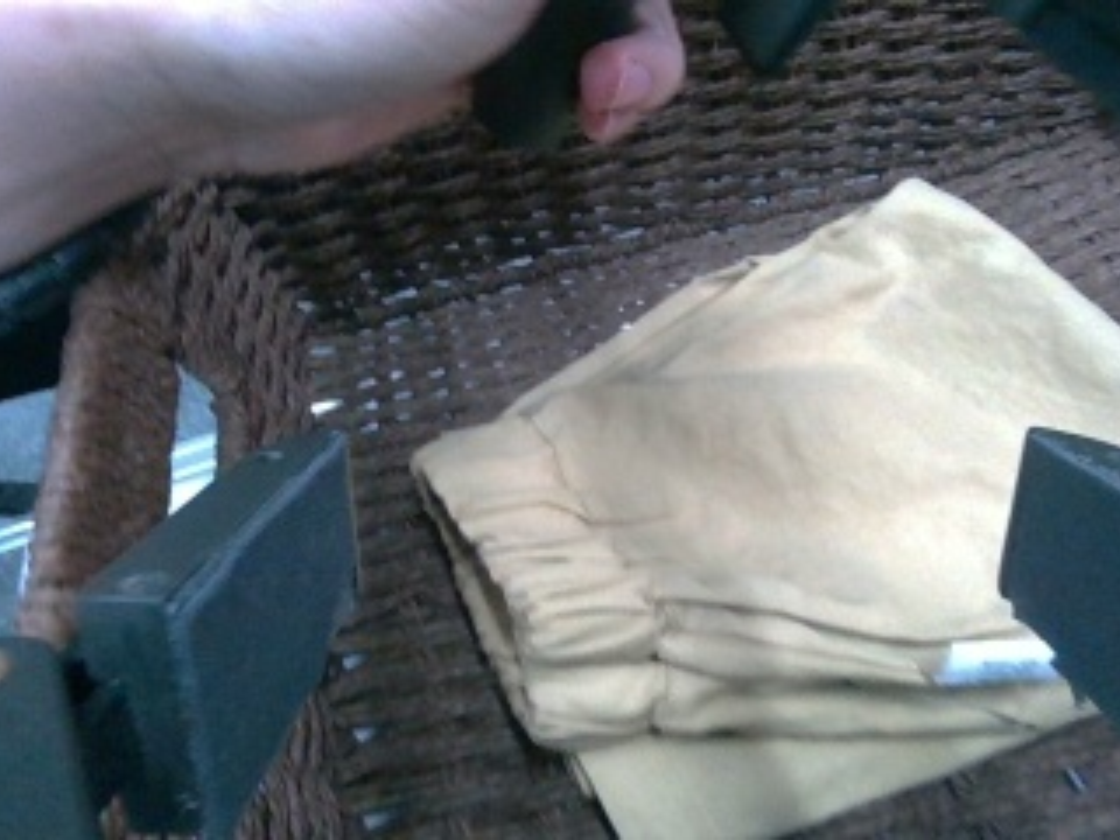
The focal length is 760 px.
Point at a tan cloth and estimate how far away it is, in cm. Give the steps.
Location: (726, 505)
Edges: (728, 271), (1007, 744)
Apparent size = √((1007 - 728)² + (744 - 271)²) = 549 px
Physical size ≈ 18.1 cm
Depth = focal length × physical size / apparent size = 760 × 18.1 / 549 = 25.1 cm
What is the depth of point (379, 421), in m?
0.285
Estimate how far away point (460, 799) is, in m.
0.204
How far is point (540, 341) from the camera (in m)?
0.300
